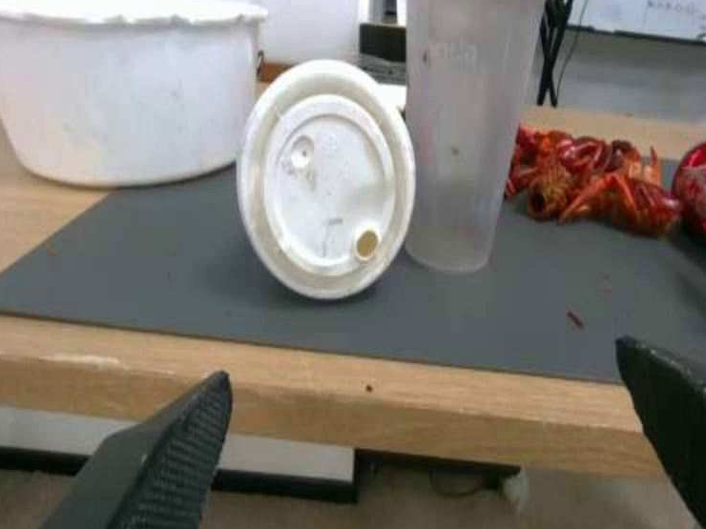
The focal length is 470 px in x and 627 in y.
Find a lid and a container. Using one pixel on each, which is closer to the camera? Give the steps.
Lid: at (326, 161), depth: about 22.0 cm
Container: at (120, 88), depth: about 30.9 cm
Comparison: 22.0 < 30.9
Closer: lid
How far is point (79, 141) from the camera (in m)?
0.322
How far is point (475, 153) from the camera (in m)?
0.254
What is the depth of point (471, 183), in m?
0.262
